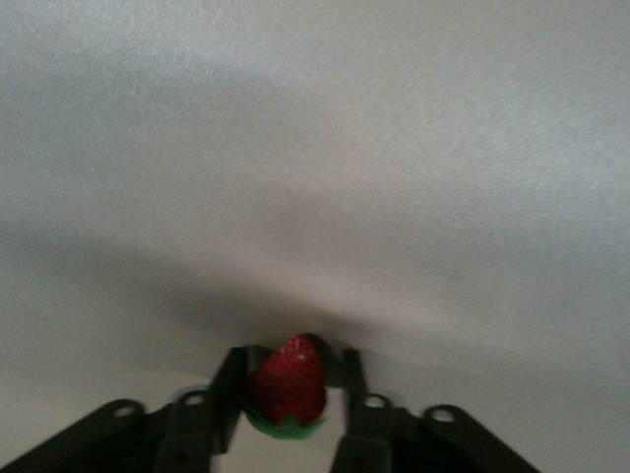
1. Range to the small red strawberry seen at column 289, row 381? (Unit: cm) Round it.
14 cm.
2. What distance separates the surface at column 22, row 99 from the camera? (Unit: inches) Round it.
5 in.
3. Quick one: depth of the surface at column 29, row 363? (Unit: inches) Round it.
6 in.
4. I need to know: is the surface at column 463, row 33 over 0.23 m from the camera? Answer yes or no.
No.
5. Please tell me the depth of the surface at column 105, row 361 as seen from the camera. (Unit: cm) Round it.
16 cm.
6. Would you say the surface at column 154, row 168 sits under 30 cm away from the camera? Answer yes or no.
Yes.
